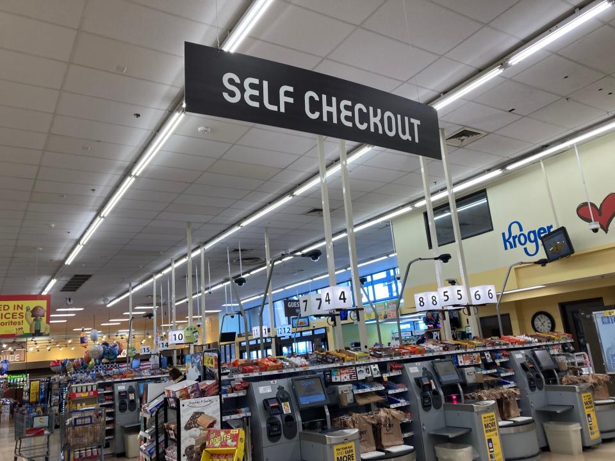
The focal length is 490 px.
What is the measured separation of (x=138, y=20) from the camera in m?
5.03

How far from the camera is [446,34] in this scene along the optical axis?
5762 mm

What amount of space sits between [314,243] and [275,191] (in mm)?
5112

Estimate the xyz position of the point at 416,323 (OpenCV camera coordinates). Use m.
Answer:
(3.95, 3.39, 17.66)

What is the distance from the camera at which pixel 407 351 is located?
5.83m

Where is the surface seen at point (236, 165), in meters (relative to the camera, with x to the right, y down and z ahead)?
(-1.30, -1.20, 8.94)

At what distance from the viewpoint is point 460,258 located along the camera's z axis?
28.3 ft

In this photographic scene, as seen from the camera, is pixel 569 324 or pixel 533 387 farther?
pixel 569 324

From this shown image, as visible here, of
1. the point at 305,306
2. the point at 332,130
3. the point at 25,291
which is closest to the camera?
the point at 332,130

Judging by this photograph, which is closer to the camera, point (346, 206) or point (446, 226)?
point (346, 206)

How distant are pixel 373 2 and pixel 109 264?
13.0m

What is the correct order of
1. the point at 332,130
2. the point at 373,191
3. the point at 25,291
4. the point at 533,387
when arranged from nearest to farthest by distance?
1. the point at 332,130
2. the point at 533,387
3. the point at 373,191
4. the point at 25,291

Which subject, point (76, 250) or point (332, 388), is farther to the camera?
point (76, 250)

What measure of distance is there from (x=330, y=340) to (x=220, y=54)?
1626cm

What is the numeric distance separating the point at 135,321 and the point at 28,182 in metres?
26.6

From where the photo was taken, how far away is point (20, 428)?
8.52m

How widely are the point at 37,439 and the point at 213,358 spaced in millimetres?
10148

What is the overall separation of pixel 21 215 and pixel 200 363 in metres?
8.31

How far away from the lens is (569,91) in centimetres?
735

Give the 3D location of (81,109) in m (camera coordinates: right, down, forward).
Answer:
(-3.09, -1.65, 6.61)

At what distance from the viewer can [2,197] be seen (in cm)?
945

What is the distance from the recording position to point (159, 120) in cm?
711

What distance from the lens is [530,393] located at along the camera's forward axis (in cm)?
626
